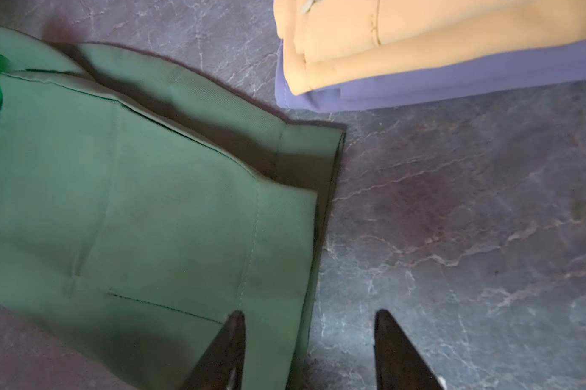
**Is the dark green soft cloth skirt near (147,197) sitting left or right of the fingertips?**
left

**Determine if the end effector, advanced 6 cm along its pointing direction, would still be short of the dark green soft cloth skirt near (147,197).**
yes

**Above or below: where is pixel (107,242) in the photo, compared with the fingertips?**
above

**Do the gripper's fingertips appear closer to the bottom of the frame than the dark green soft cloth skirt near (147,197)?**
yes

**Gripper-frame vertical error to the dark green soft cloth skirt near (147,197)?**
2.7 cm down

